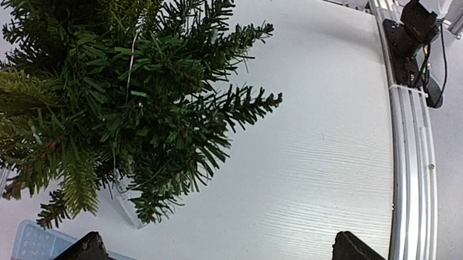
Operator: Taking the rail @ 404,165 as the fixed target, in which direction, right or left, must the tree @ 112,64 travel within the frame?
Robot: right
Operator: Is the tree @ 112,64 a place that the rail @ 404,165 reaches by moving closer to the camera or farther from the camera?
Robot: closer
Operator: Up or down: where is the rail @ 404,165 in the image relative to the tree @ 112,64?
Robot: down
